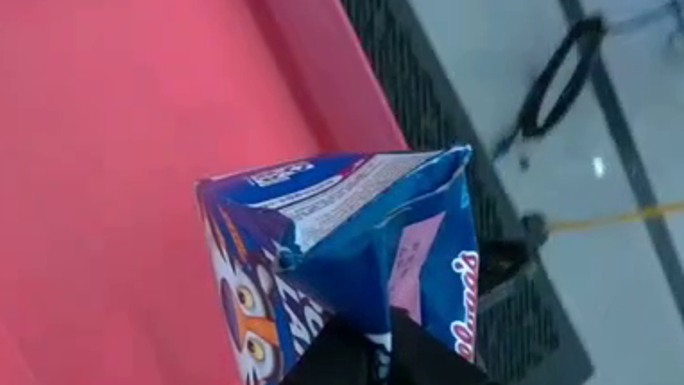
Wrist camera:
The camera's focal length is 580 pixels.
is there a blue carton here
Return a boolean.
true

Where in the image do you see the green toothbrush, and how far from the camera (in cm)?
I can't answer that: there isn't a green toothbrush in the photo.

how far is it the spot at x=104, y=292 to the spot at x=9, y=242
approx. 4.5 centimeters

Give me the direct distance from the spot at x=679, y=129 to the spot at x=120, y=79.
approx. 176.2 centimeters

